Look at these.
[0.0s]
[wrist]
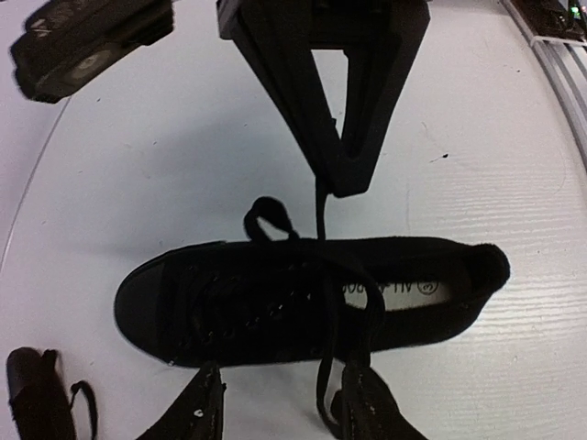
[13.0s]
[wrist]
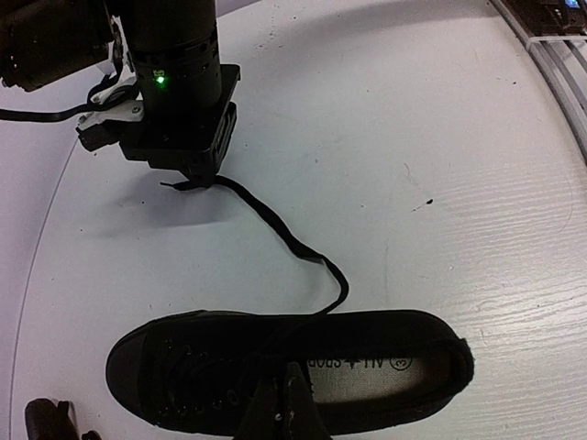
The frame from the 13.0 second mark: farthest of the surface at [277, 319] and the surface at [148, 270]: The surface at [148, 270]
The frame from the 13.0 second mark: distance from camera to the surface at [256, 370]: 5.9 inches
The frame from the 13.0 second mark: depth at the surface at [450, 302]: 6.7 inches
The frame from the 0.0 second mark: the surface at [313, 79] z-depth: 3.6 inches
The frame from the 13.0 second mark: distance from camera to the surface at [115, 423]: 8.7 inches
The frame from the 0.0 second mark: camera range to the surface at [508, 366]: 5.9 inches
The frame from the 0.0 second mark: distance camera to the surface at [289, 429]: 6.9 inches
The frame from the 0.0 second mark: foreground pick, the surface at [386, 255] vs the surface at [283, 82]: The surface at [283, 82]
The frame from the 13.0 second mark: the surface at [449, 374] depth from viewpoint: 5.4 inches
